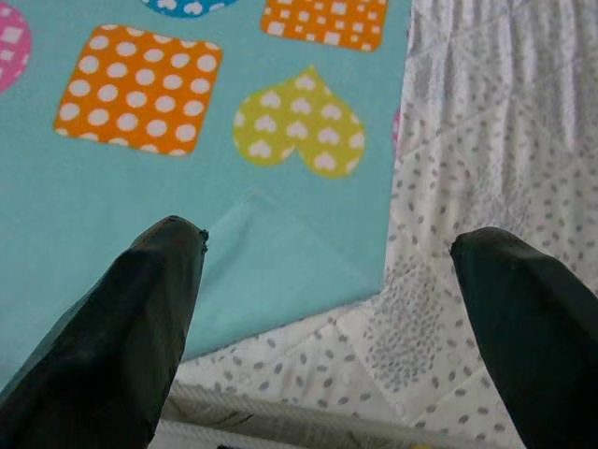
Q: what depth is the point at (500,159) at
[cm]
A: It's 38 cm away.
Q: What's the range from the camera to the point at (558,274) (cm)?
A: Somewhere near 7 cm.
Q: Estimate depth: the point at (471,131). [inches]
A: Depth: 15 in.
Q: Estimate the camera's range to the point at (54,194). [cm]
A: The point at (54,194) sits about 32 cm away.
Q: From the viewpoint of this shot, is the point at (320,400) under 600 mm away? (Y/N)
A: Y
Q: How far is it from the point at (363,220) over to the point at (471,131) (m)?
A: Best guess: 0.16 m.
